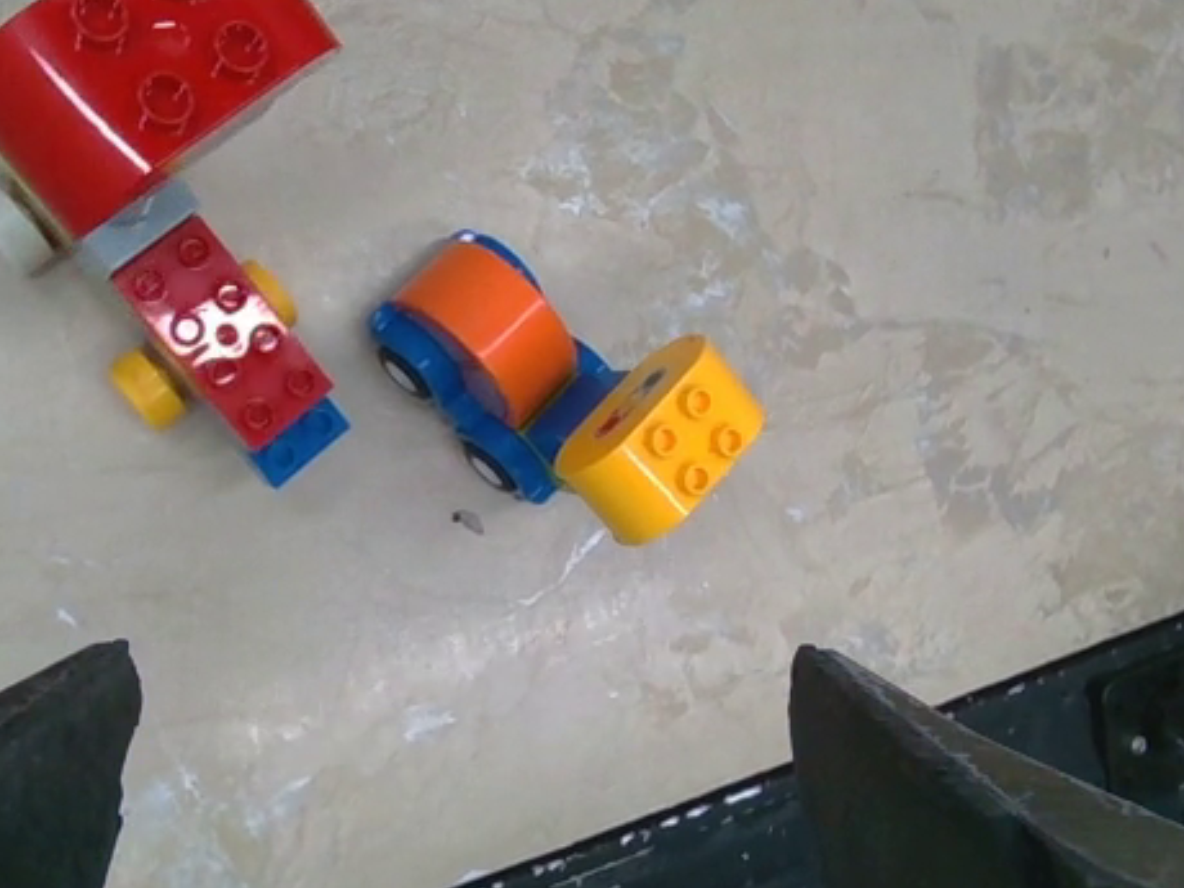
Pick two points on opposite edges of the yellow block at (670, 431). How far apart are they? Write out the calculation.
Real size ~ 5.9 cm
Endpoints: (593, 509), (732, 370)
Size in pixels = sqrt((732 - 593)**2 + (509 - 370)**2) = 197 px
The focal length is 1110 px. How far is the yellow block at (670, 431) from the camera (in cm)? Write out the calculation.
Distance = focal length * real size / size in pixels = 1110 * 5.9 / 197 = 33.2 cm
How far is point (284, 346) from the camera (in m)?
0.33
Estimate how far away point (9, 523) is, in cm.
36.2
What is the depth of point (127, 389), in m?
0.35
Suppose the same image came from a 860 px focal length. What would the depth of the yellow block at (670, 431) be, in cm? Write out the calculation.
Distance = focal length * real size / size in pixels = 860 * 5.9 / 197 = 25.8 cm
